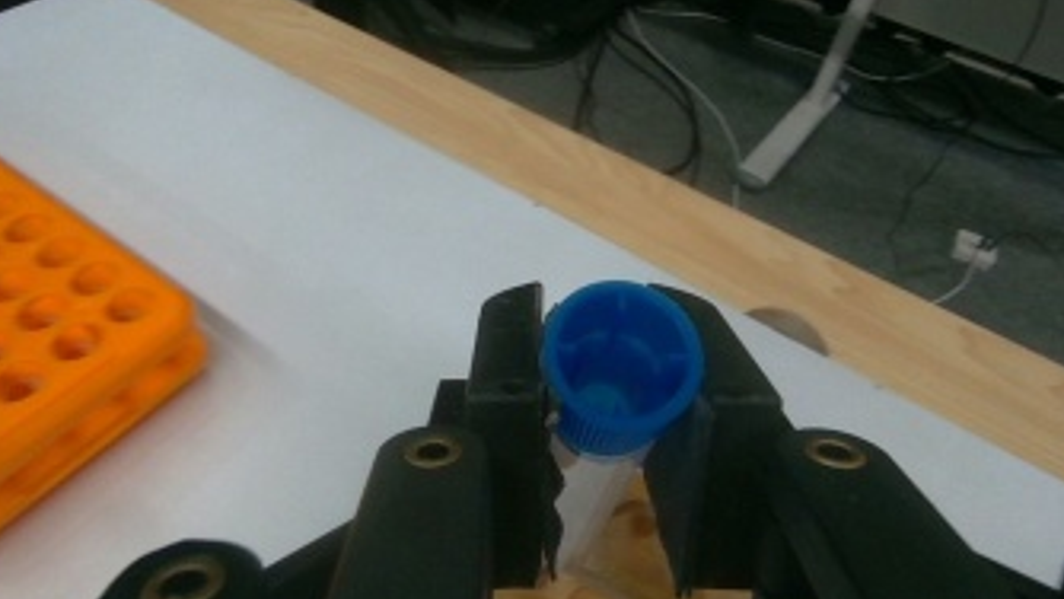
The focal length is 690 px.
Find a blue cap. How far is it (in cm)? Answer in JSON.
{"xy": [622, 358], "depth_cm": 8.6}
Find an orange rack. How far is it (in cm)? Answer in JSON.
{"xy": [27, 339], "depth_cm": 25.2}
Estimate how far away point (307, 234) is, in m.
0.366
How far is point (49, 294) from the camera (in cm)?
26.7
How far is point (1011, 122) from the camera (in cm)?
165.1
